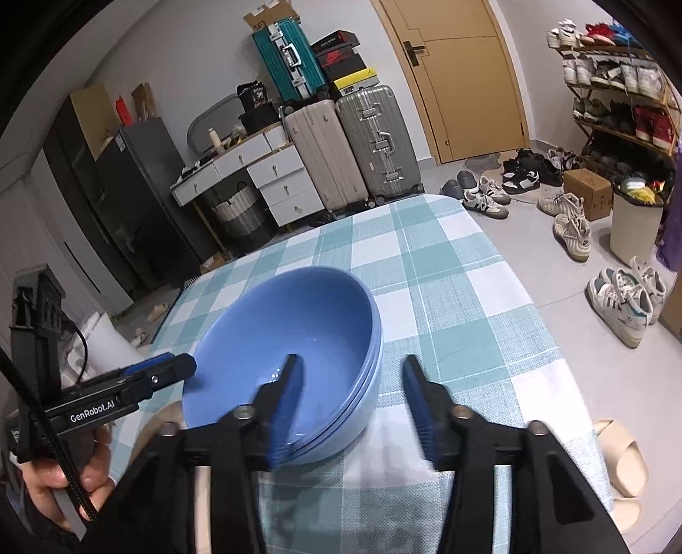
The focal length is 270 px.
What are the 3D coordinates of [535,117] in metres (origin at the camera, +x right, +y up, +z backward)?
(1.843, 1.600, -1.709)

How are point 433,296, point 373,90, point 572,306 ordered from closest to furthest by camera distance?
1. point 433,296
2. point 572,306
3. point 373,90

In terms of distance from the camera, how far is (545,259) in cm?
85.7

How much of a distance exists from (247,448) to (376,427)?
186 millimetres

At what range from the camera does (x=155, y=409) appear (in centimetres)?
34.0

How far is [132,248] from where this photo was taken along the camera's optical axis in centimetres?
205.4

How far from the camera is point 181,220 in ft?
6.298

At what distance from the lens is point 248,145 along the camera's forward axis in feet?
5.043

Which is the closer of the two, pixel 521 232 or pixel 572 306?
pixel 572 306

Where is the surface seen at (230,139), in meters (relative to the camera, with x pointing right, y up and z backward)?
(-0.812, 1.013, -1.639)

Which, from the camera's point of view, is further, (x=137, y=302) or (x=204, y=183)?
(x=137, y=302)

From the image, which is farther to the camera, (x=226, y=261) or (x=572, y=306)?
(x=226, y=261)

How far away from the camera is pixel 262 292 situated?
10.61 inches

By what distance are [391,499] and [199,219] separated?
96.59 inches

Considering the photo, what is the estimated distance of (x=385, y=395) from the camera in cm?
24.0

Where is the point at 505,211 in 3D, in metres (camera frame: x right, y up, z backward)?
(0.834, 0.348, -1.146)

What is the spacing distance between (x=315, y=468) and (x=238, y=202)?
1937 mm

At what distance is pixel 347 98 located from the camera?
4.484 ft

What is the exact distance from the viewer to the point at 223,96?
5.648 ft

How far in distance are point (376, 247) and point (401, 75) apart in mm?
2046

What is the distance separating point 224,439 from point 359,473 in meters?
0.179

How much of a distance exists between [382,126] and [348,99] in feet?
0.904

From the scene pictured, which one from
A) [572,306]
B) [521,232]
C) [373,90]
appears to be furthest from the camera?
[373,90]
